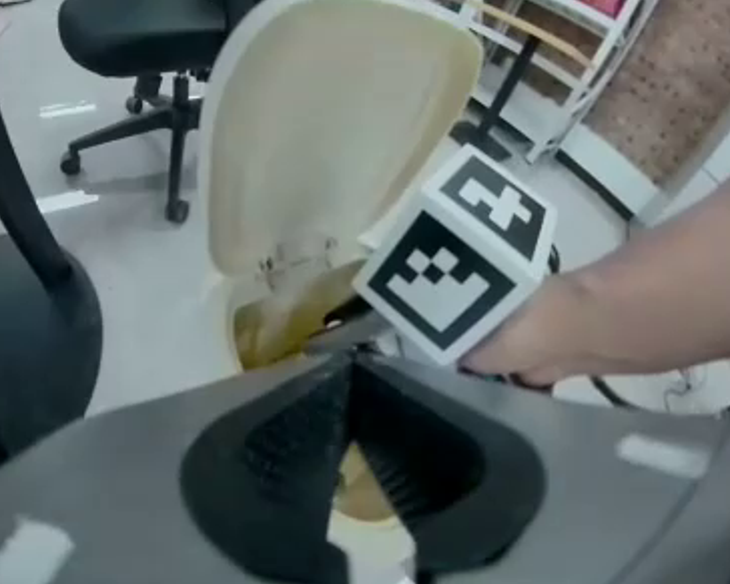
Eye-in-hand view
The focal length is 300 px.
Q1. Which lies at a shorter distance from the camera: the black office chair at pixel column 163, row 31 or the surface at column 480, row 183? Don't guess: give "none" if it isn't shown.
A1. surface at column 480, row 183

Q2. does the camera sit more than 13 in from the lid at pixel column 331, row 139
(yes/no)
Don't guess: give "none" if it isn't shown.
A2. No.

